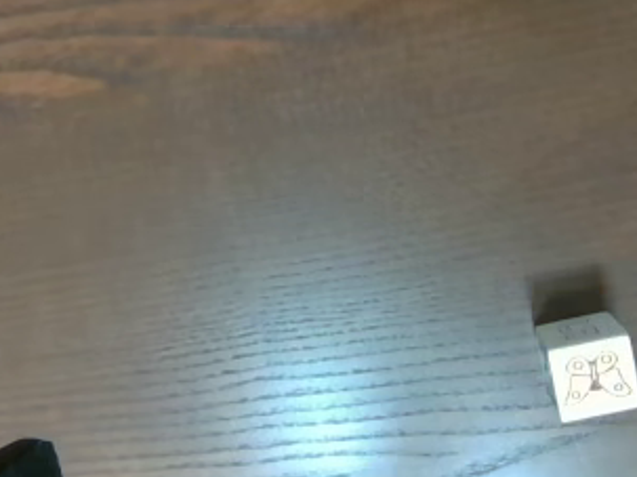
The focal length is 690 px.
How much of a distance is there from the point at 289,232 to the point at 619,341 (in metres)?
0.133

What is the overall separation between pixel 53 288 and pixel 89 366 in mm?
37

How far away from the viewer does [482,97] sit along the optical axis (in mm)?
262

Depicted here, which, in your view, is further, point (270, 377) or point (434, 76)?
point (270, 377)

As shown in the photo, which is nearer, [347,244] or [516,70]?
[516,70]

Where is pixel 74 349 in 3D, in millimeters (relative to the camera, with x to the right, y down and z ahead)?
(-105, 48, 303)

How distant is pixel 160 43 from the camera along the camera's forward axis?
276mm

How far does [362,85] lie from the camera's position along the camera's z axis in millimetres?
267

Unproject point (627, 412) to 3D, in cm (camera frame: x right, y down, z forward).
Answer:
(12.8, 7.2, 27.4)

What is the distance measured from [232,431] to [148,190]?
0.359 feet

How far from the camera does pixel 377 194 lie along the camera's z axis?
274mm

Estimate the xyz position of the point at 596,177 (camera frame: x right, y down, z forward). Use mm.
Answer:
(109, -24, 261)

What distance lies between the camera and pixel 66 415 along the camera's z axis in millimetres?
309

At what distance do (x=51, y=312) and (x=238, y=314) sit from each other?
0.082m

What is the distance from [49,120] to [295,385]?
14.9cm

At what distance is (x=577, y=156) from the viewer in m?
0.260

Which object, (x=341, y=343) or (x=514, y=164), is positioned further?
(x=341, y=343)

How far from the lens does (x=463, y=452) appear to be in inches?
11.29

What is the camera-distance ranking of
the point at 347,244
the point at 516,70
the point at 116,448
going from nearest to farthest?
the point at 516,70 < the point at 347,244 < the point at 116,448

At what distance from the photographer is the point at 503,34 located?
257mm

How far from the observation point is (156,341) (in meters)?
0.298

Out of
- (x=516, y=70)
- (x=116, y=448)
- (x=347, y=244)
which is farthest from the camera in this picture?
(x=116, y=448)

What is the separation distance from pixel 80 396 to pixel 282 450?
0.301 feet
